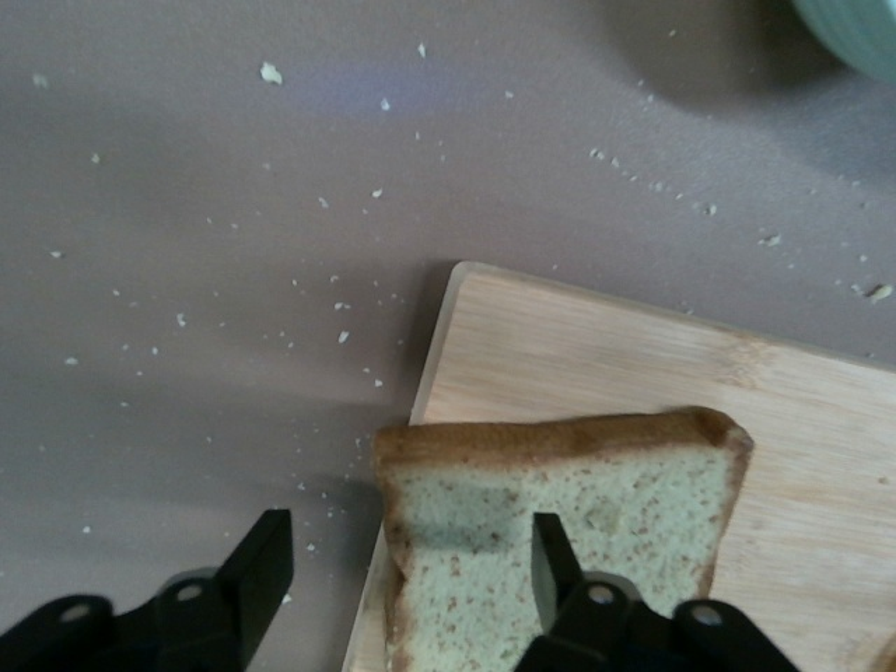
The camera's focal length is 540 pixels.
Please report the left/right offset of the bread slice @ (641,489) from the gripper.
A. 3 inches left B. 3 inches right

B.

